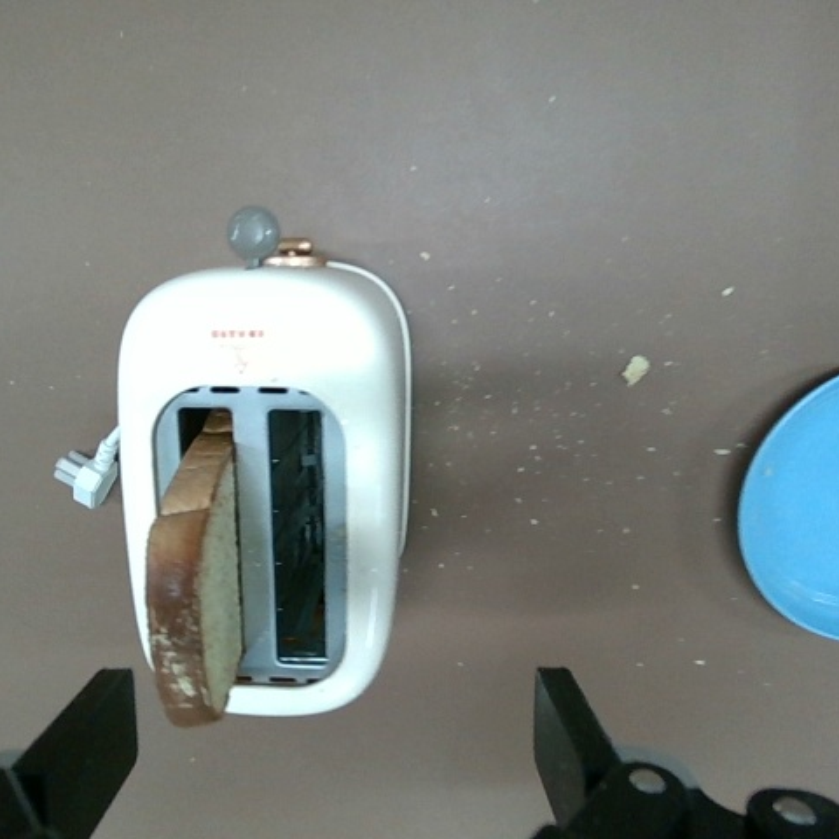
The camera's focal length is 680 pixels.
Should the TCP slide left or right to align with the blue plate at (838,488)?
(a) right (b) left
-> a
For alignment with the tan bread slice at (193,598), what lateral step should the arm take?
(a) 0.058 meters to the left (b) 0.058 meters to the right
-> a
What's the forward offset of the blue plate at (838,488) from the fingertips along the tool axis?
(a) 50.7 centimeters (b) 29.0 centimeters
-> b
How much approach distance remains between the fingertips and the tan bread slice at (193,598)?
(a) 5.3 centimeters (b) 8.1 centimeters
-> b
